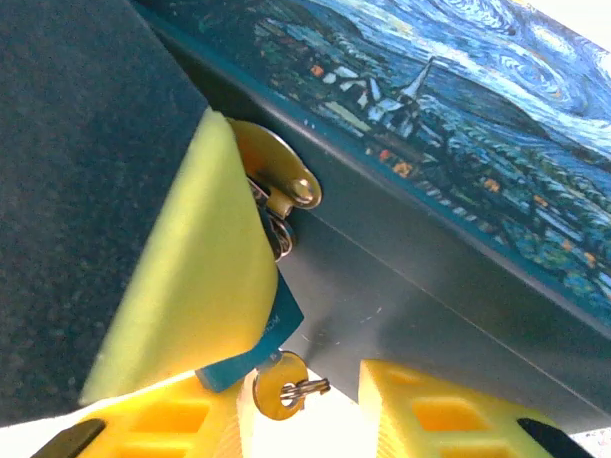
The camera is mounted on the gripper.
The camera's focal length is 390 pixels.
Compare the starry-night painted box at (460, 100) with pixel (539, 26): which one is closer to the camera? The starry-night painted box at (460, 100).
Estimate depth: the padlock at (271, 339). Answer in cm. 7.4 centimetres.
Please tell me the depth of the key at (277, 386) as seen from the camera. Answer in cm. 8.0 centimetres.
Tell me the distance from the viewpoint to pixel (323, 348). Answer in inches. 4.0 inches.
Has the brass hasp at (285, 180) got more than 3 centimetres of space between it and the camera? Yes.
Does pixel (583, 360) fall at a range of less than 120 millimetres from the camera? Yes.
